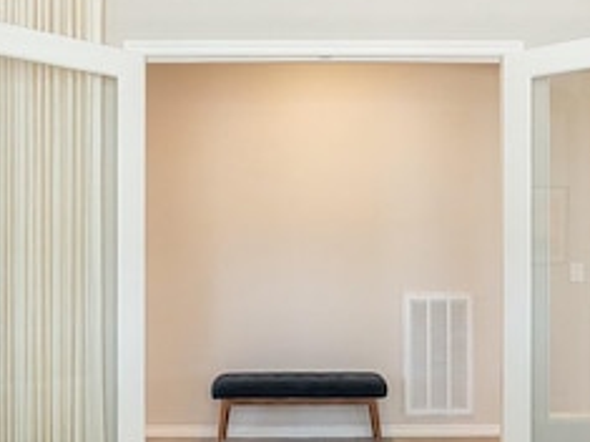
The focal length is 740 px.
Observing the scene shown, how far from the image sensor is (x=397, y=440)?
507 centimetres

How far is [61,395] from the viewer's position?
3.01 meters

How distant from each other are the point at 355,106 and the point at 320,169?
1.70ft

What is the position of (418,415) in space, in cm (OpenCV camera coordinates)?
(89, 139, 514)

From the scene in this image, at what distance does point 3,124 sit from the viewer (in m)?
2.93

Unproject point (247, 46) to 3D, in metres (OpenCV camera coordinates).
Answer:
(-0.19, -0.73, 3.21)

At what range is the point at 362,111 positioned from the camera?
5351 mm

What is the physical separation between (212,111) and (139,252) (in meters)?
2.47

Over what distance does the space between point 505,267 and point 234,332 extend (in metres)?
2.65

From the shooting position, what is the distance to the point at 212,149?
5400mm

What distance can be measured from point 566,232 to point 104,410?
2.04 m

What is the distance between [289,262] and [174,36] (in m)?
2.39

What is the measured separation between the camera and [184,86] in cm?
541

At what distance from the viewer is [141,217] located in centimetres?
315

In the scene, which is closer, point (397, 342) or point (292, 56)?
point (292, 56)

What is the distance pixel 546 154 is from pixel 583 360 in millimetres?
882

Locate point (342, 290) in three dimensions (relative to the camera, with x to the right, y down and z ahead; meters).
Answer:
(0.36, 0.50, 5.29)

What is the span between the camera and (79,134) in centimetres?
308

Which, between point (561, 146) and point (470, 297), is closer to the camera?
point (561, 146)

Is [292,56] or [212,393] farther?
[212,393]

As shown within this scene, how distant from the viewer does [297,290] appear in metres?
5.32
